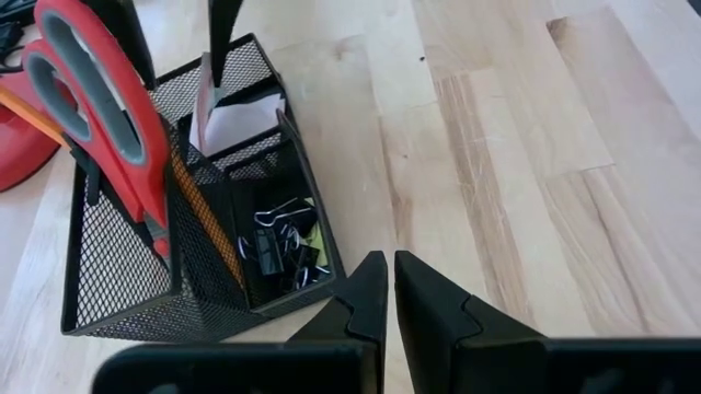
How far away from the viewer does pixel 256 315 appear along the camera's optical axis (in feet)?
0.690

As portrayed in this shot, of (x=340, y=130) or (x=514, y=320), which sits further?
(x=340, y=130)

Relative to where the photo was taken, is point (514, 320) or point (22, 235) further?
point (22, 235)

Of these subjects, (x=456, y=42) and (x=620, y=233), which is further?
(x=456, y=42)

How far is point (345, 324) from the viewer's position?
0.063 m

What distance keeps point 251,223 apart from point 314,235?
0.046m

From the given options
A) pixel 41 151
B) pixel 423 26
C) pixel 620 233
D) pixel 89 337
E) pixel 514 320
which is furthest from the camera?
pixel 41 151

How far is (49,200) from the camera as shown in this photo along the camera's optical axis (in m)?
0.329

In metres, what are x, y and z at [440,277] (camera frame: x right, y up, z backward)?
(0.021, -0.018, -0.085)

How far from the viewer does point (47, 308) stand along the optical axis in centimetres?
27.7

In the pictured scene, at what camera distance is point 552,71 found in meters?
0.255

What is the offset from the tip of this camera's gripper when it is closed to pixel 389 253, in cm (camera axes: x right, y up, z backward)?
(1.3, -1.4, -11.8)

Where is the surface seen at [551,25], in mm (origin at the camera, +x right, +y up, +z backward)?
(153, 136, -272)

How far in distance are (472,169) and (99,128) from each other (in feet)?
0.680

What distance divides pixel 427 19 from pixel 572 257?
0.228 m

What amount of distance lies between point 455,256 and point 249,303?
0.125m

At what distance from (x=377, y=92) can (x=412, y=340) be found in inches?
9.28

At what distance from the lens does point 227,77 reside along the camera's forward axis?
29.8 centimetres

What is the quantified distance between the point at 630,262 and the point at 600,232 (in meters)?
0.020

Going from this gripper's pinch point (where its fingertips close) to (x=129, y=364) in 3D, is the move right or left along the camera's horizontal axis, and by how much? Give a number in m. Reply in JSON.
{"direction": "left", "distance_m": 0.033}

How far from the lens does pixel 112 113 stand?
143 millimetres

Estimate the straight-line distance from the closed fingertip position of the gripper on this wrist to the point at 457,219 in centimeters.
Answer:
12.9

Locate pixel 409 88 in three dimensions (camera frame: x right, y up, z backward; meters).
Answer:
(0.044, 0.090, -0.281)

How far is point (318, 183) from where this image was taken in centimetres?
26.4

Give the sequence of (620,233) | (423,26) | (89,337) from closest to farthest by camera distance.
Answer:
(620,233), (89,337), (423,26)

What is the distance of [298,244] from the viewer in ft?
0.746

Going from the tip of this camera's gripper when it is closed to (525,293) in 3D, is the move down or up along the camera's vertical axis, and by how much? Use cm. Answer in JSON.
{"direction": "down", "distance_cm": 3.3}
